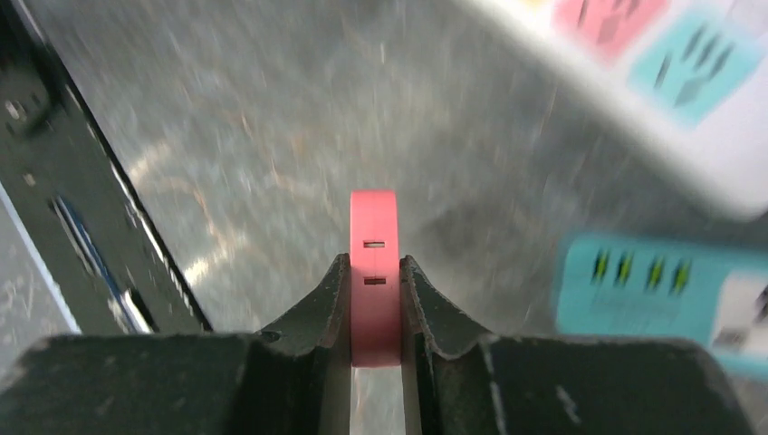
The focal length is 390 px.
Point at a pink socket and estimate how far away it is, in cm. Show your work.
Location: (374, 251)
Opposite edges: (374, 190), (376, 366)
Apparent size = √((376 − 374)² + (366 − 190)²) = 176 px
Actual size ≈ 6.1 cm
Depth = focal length × actual size ÷ apparent size = 390 × 6.1 ÷ 176 = 13.5 cm
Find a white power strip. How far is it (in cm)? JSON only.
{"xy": [659, 58], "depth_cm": 16.0}
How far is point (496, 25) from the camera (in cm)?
20.6
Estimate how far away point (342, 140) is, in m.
0.241
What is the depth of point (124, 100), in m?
0.291
